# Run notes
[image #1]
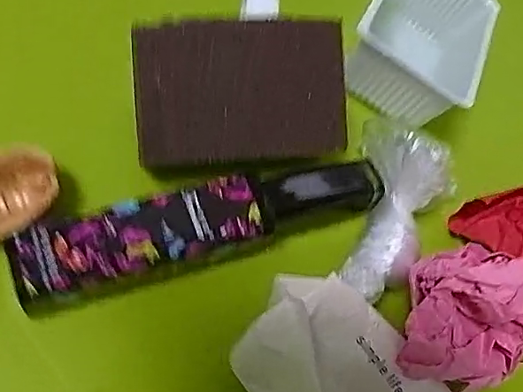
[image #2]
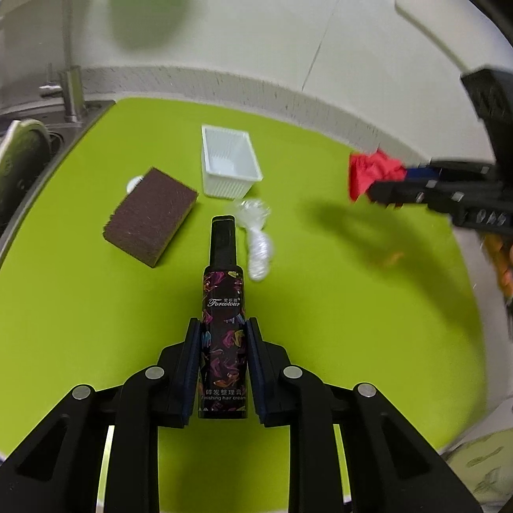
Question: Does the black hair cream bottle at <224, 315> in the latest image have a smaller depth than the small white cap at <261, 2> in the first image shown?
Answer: Yes

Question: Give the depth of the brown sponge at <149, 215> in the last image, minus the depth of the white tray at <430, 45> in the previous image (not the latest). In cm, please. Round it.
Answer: -8

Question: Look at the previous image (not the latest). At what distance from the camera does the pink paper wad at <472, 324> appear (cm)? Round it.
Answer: 17

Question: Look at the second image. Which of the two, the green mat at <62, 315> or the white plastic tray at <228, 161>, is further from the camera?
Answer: white plastic tray

